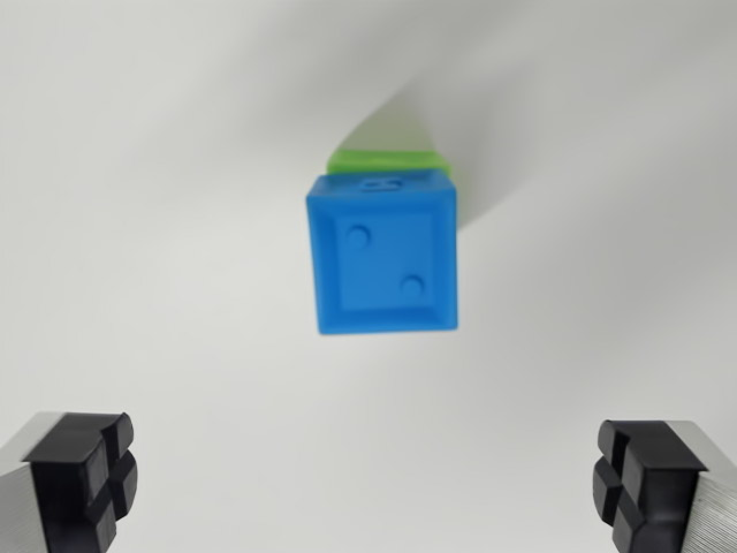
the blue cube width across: 5 cm
